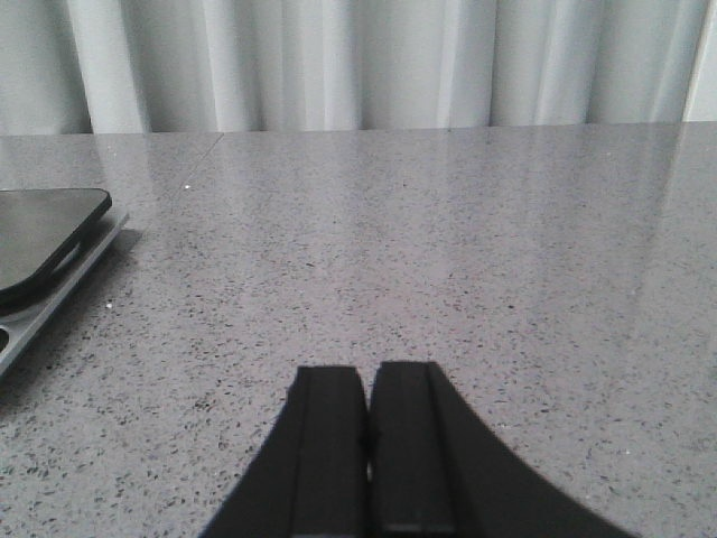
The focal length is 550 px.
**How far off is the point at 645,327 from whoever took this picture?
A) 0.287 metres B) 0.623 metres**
A

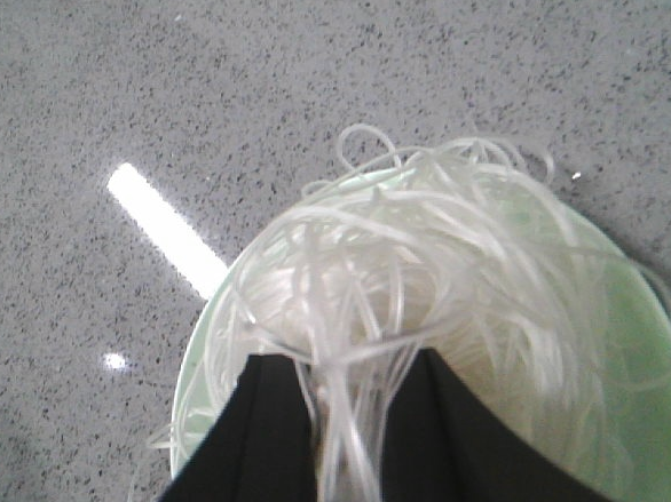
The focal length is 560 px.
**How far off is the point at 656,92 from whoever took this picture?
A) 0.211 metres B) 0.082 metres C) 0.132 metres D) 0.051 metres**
A

